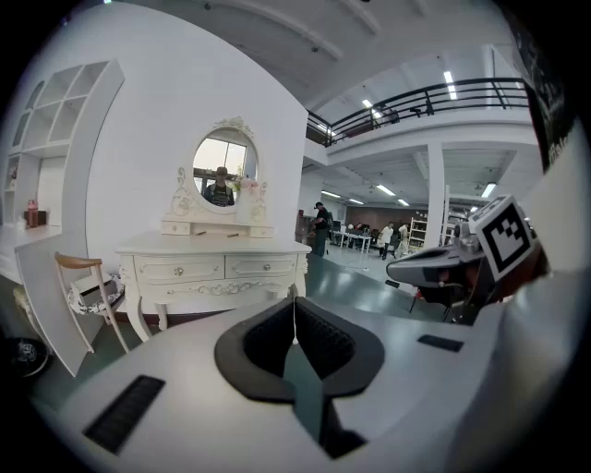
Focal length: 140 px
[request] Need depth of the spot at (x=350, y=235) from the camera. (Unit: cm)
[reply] 542.5 centimeters.
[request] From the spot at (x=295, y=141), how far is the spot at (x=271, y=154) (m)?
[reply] The distance is about 0.303 meters.
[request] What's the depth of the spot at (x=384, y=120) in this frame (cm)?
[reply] I'd say 227.7 centimeters.
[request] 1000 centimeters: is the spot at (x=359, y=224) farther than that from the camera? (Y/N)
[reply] N
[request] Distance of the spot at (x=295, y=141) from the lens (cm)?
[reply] The camera is 113.0 centimeters from the spot at (x=295, y=141).
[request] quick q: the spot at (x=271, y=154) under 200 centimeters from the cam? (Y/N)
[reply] Y
